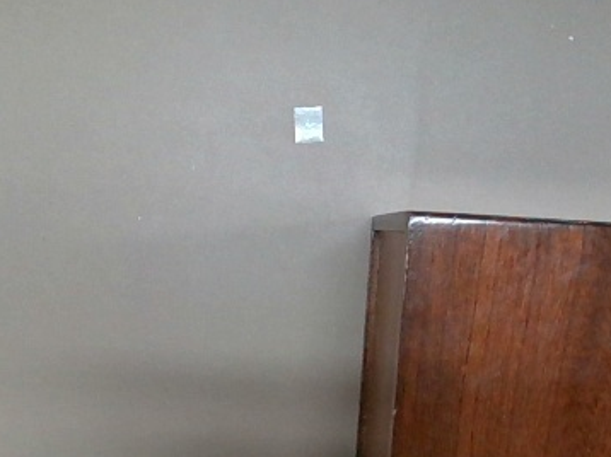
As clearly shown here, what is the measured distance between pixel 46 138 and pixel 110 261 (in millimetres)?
118

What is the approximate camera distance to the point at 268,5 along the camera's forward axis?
0.573m

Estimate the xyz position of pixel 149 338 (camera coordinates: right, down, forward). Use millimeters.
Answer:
(-138, 97, 571)

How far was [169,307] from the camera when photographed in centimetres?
57.1

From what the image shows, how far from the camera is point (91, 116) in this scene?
571 mm

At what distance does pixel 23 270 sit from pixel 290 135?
0.860 feet

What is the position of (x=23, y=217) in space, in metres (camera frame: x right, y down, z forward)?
(-0.247, -0.009, 0.570)

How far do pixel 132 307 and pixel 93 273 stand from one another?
45 millimetres

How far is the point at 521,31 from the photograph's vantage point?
578 mm

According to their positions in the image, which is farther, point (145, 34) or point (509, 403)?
point (145, 34)

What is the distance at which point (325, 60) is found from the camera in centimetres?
57.4

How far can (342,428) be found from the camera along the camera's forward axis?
1.878ft

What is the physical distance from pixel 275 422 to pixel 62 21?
0.390 metres

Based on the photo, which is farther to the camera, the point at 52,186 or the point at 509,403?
the point at 52,186

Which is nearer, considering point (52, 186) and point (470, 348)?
point (470, 348)

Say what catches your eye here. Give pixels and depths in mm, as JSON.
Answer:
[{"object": "box", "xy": [593, 432], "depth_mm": 368}]

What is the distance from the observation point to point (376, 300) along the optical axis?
518 millimetres

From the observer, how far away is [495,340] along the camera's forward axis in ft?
1.204
